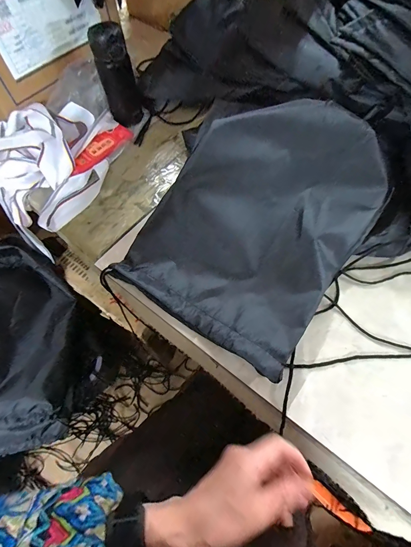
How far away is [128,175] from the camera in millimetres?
547

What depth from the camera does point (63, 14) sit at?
503 mm

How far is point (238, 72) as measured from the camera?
0.602m

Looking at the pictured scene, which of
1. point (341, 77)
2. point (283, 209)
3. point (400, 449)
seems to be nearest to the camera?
point (400, 449)

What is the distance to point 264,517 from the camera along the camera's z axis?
25.6 cm

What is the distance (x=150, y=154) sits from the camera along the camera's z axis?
0.570m

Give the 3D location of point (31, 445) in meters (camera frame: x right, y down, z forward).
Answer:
(-0.398, 0.394, 0.666)

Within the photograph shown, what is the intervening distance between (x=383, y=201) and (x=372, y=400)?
0.893 feet

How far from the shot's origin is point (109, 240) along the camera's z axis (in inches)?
18.77

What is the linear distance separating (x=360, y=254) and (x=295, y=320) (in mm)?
143

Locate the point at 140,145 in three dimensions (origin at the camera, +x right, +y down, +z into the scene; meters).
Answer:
(-0.129, -0.256, 0.582)

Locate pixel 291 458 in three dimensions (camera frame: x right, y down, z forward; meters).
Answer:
(0.084, 0.181, 0.286)

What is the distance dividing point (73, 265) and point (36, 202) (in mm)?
254

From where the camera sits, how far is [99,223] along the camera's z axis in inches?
19.56

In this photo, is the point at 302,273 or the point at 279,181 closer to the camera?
the point at 302,273

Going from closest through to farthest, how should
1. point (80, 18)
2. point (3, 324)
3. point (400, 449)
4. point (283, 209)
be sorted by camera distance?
point (400, 449)
point (283, 209)
point (80, 18)
point (3, 324)

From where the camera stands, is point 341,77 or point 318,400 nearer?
point 318,400

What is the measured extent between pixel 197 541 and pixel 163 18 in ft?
3.339

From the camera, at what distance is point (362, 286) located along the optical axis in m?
0.410

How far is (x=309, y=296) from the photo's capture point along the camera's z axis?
1.227 feet

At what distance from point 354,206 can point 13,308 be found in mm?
746

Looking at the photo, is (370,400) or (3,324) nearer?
(370,400)

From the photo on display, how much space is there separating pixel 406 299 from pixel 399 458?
195 mm
